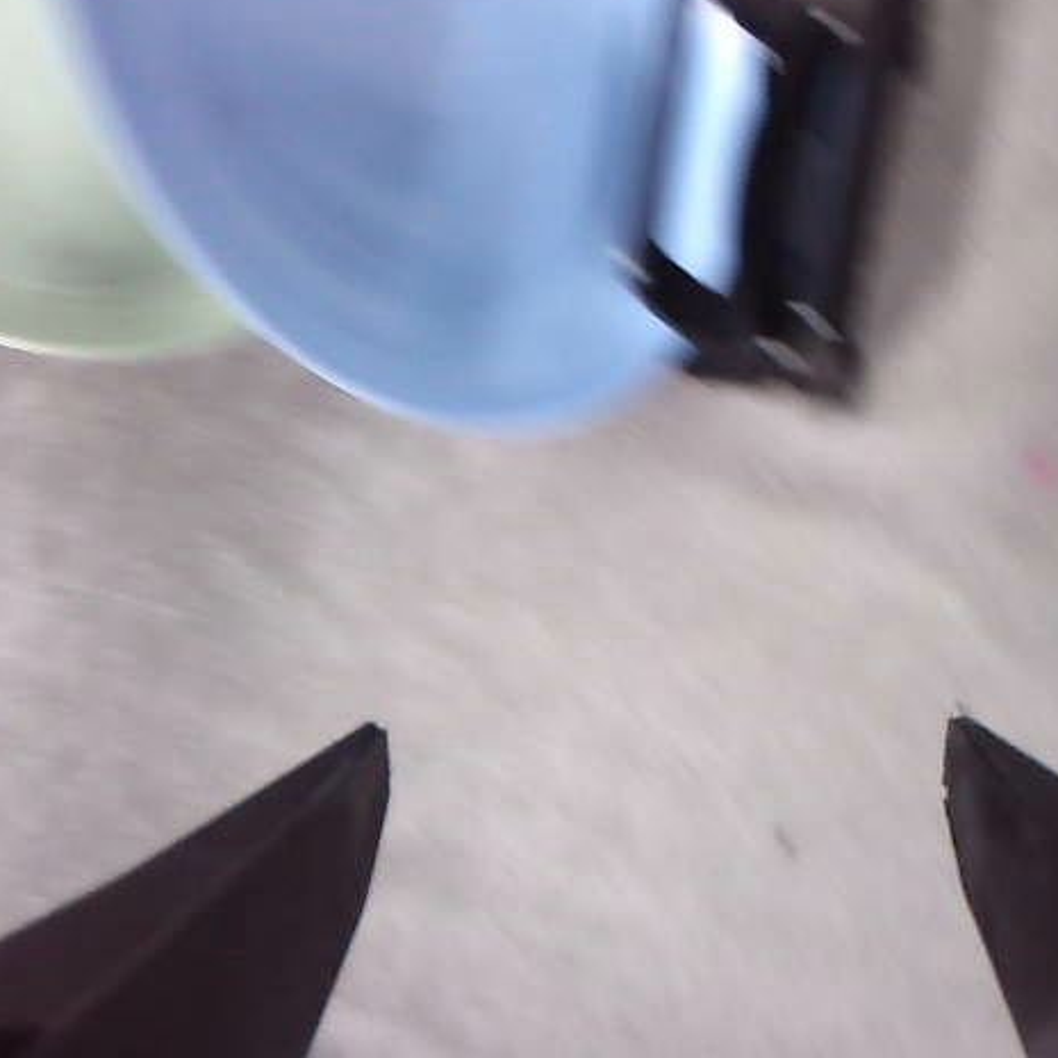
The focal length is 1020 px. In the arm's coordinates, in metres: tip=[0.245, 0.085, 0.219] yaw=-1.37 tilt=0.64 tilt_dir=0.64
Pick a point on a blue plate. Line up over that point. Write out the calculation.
Blue plate: pixel (390, 153)
Where the gripper would land: (860, 738)
Error right in the picture ≈ -0.117 m
Error up in the picture ≈ 0.161 m
Picture right, in the arm's axes = (cos(yaw), sin(yaw)) = (cos(-1.37), sin(-1.37)) = (0.199, -0.980)
Picture up, in the arm's axes = (-sin(yaw), cos(yaw)) = (0.980, 0.199)
Move = error right × picture right + error up × picture up = -0.117 × (0.199, -0.980) + 0.161 × (0.980, 0.199) = (0.134, 0.147) m
Target = tip + move = (0.245, 0.085) + (0.134, 0.147) = (0.379, 0.232) m
Distance to move = √(0.134² + 0.147²) = 0.199 m
Lined up already (within 0.02 m)? 0.199 ≥ 0.02, so no
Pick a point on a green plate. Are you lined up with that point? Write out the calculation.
Green plate: pixel (42, 262)
Where the gripper would land: (860, 738)
Error right in the picture ≈ -0.228 m
Error up in the picture ≈ 0.136 m
Picture right, in the arm's axes = (cos(yaw), sin(yaw)) = (cos(-1.37), sin(-1.37)) = (0.199, -0.980)
Picture up, in the arm's axes = (-sin(yaw), cos(yaw)) = (0.980, 0.199)
Move = error right × picture right + error up × picture up = -0.228 × (0.199, -0.980) + 0.136 × (0.980, 0.199) = (0.088, 0.251) m
Target = tip + move = (0.245, 0.085) + (0.088, 0.251) = (0.333, 0.336) m
Distance to move = √(0.088² + 0.251²) = 0.266 m
Lined up (within 0.02 m)? 0.266 ≥ 0.02, so no
